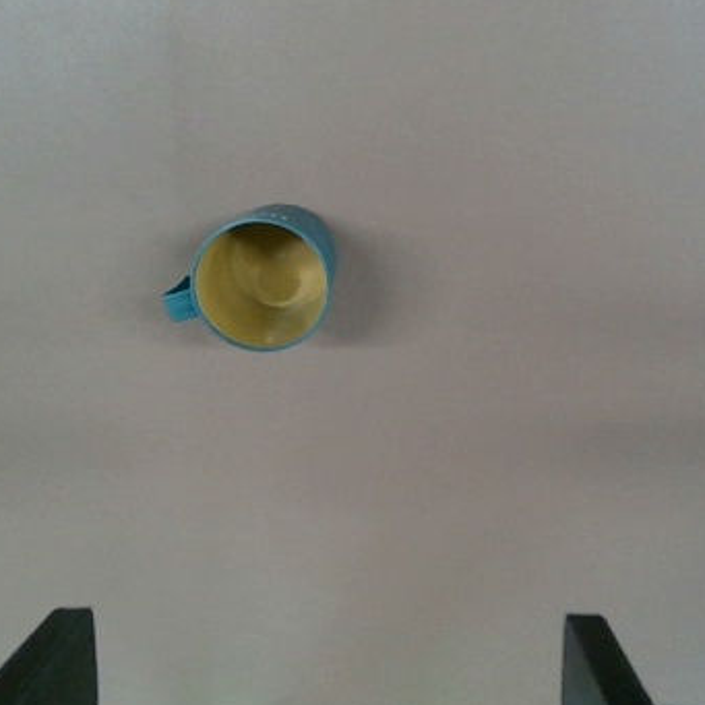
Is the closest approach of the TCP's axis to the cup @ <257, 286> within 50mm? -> no
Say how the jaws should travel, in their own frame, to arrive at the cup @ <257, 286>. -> 79mm to the left; 51mm up; 411mm forward
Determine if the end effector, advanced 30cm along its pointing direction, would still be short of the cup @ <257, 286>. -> yes
